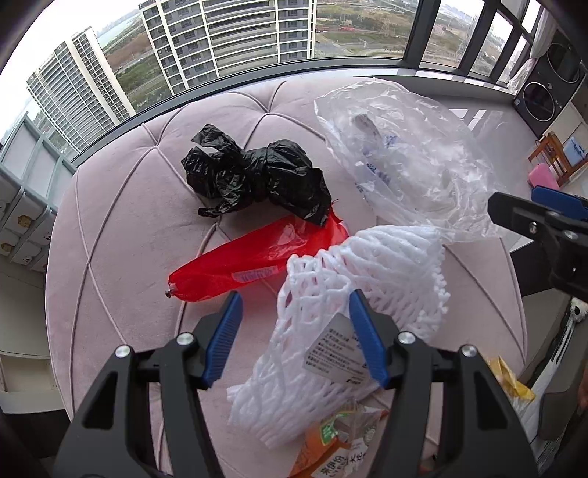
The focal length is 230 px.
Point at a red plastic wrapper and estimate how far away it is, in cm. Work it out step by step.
Pixel: (254, 263)
Endpoints: (244, 234), (263, 278)
Size in pixels = sqrt((263 - 244)**2 + (278 - 234)**2) = 48 px
True size ~ 3.6 cm
Distance = focal length * true size / size in pixels = 230 * 3.6 / 48 = 17.2 cm
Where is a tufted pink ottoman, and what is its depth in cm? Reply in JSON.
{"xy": [121, 228], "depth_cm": 19.0}
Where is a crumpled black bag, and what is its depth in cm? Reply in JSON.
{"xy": [257, 176], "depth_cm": 16.7}
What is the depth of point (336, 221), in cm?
17.0
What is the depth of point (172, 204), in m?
0.20
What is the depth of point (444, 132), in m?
0.15
